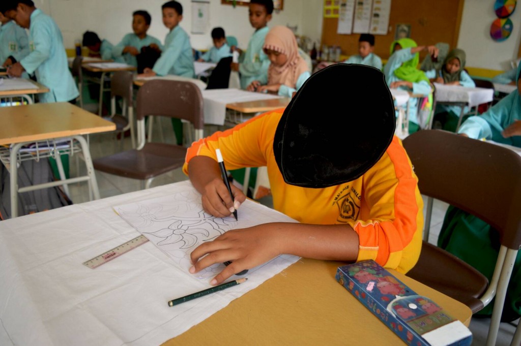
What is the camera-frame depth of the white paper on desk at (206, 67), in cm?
527.0
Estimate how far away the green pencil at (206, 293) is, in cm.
57.1
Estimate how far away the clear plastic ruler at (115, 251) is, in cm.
67.4
